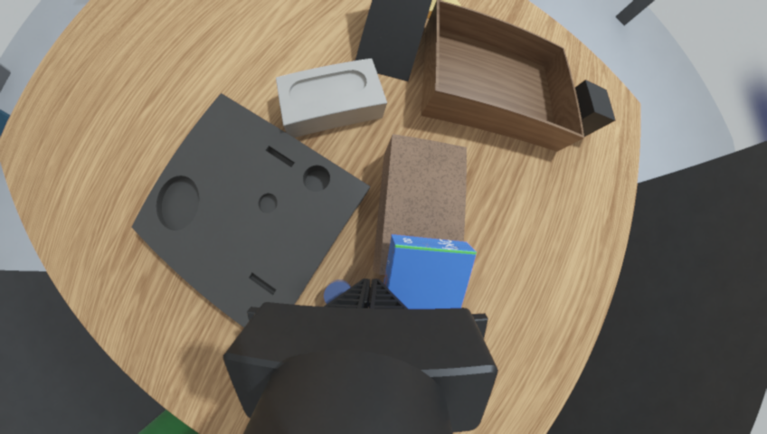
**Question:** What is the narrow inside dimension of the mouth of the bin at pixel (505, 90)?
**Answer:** 12.1 cm

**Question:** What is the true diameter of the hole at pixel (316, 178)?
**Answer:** 2.2 cm

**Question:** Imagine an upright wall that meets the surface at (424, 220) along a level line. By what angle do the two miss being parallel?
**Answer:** 90°

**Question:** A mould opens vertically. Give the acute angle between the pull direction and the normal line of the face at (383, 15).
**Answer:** 37°

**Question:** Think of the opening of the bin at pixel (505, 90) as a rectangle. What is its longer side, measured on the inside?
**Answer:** 16.1 cm

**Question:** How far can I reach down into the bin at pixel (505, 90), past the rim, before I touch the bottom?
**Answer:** 4.3 cm

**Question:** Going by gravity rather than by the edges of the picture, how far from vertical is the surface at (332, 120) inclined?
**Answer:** 0°

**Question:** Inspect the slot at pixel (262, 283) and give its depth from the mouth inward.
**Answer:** 0.7 cm

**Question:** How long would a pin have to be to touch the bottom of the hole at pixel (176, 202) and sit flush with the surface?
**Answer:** 0.9 cm

